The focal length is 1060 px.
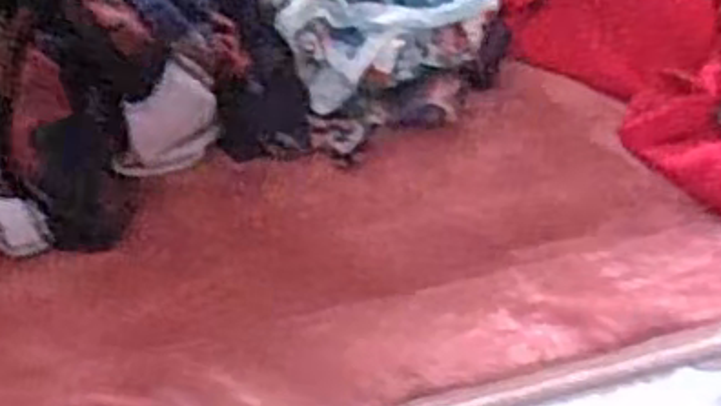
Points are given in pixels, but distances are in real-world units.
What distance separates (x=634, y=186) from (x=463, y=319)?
0.17 meters

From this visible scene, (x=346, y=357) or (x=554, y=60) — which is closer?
(x=346, y=357)

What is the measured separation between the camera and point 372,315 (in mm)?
614

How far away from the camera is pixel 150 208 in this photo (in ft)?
2.06

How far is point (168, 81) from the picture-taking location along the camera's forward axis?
0.60 metres

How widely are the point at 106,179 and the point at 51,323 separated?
0.322 ft

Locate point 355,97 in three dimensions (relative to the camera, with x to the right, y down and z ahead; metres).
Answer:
(-0.004, -0.066, 0.687)

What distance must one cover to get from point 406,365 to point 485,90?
0.23 meters

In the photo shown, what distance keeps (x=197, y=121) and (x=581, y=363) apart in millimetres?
261

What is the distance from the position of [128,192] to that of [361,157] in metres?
0.15

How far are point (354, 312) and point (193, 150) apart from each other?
14.4 centimetres

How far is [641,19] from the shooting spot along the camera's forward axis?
77.9 cm

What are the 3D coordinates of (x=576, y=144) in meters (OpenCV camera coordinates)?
(0.139, -0.037, 0.724)

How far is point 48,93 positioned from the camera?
0.58 m

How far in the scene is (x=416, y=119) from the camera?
707mm

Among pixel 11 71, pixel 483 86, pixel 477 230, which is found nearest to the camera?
pixel 11 71

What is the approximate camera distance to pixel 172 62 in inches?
23.74

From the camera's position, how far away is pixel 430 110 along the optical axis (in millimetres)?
710

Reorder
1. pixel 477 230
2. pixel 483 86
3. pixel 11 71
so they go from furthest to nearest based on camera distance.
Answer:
pixel 483 86 > pixel 477 230 > pixel 11 71

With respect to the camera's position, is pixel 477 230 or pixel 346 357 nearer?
pixel 346 357

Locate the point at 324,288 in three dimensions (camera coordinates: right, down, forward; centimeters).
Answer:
(-2.1, 5.0, 62.4)

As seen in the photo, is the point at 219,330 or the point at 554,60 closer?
the point at 219,330

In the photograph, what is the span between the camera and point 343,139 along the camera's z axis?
26.80 inches
